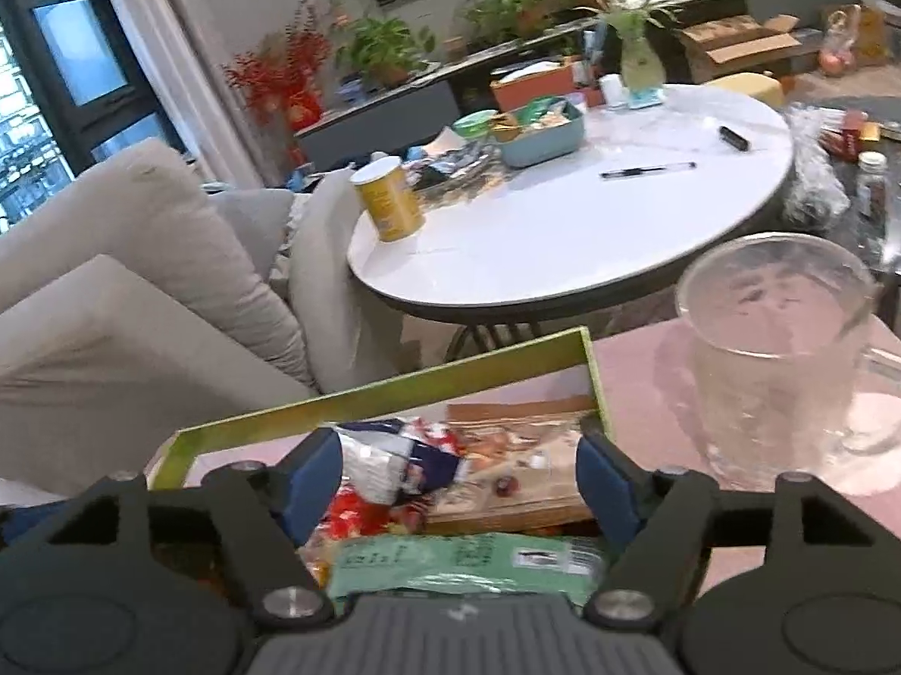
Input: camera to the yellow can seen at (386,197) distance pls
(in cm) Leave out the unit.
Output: 85.9
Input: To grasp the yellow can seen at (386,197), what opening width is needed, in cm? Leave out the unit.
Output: 7.6
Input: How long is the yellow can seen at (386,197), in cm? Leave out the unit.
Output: 13.0
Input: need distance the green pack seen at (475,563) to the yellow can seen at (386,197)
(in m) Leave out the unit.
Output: 0.737
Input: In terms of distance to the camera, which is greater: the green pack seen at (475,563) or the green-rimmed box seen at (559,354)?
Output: green-rimmed box
